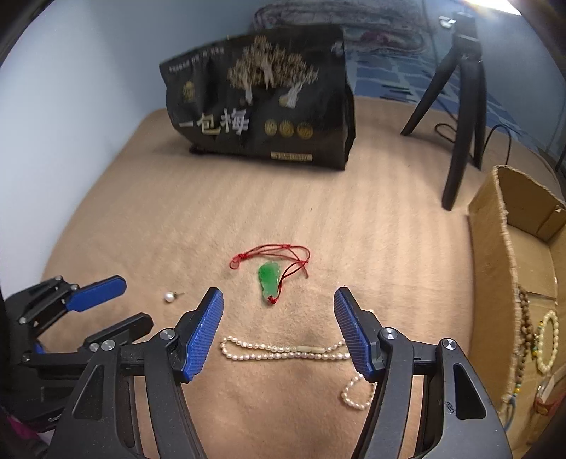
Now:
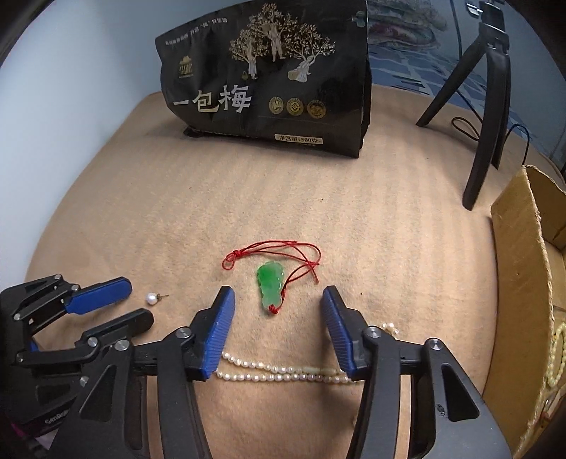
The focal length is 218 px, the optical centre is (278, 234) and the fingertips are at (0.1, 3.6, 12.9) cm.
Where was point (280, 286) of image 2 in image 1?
[277, 281]
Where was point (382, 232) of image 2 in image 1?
[363, 234]
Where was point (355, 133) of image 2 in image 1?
[340, 150]
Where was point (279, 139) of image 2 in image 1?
[274, 157]
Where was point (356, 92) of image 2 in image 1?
[338, 115]
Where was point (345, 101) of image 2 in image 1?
[329, 123]
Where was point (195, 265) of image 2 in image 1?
[207, 267]
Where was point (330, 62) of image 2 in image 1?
[315, 89]
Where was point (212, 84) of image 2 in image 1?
[213, 108]
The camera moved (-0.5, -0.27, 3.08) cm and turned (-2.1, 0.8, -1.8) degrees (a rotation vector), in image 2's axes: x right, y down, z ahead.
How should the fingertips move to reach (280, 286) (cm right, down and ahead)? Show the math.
In image 1: (277, 281)
Lens distortion: small
With the camera's turn undone = (277, 281) rotated by (2.1, -0.8, 1.8) degrees = (273, 273)
Parallax in y = 273 − 286 = -13 px
Pixels from centre = 273 − 234 = 39 px
Depth = (focal length × move down − pixels from centre × move ahead) / parallax = (218 × (-0.27) − 39 × 3.08) / (-13) = (-58.86 − 120.12) / (-13) = -178.98 / (-13) = 13.8 cm
Right of the camera = (x − centre x) × depth / focal length = (280 − 278) × 13.8 / 218 = 0.1 cm
Down from the camera = (y − centre y) × depth / focal length = (286 − 234) × 13.8 / 218 = 3.3 cm
From the fingertips = (right, down, depth) − fingertips = (0.1, 3.3, 13.8) − (0.1, 3.6, 12.9) = (0.0, -0.3, 0.9) cm
Between the fingers? maybe
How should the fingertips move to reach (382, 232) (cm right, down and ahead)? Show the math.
In image 1: (363, 234)
Lens distortion: too large to triangulate
Depth ≈ 14.0 cm
Right of the camera ≈ 7.3 cm
Down from the camera ≈ -0.1 cm
From the fingertips = (right, down, depth) − fingertips = (7.3, -0.1, 14.0) − (0.1, 3.6, 12.9) = (7.2, -3.7, 1.1) cm
Between the fingers? no
